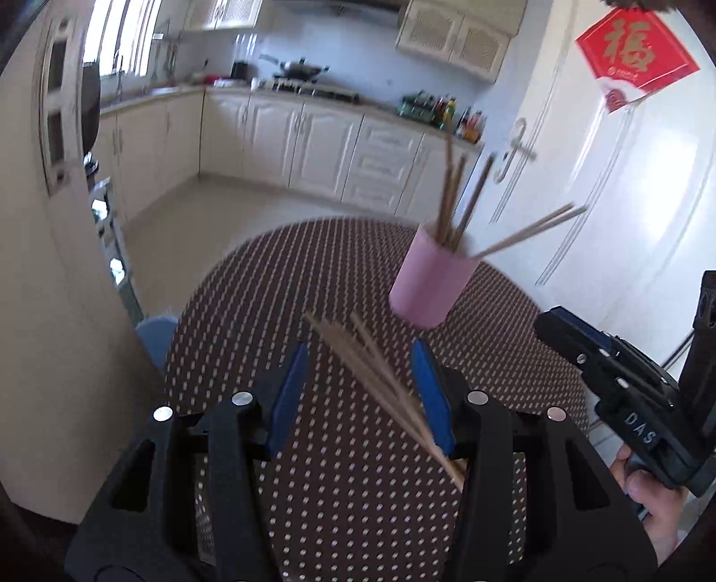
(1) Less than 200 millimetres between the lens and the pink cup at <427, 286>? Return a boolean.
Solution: false
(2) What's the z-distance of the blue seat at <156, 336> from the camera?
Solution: roughly 665 millimetres
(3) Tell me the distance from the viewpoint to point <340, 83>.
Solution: roughly 1810 millimetres
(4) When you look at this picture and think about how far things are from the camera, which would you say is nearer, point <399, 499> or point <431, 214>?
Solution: point <399, 499>
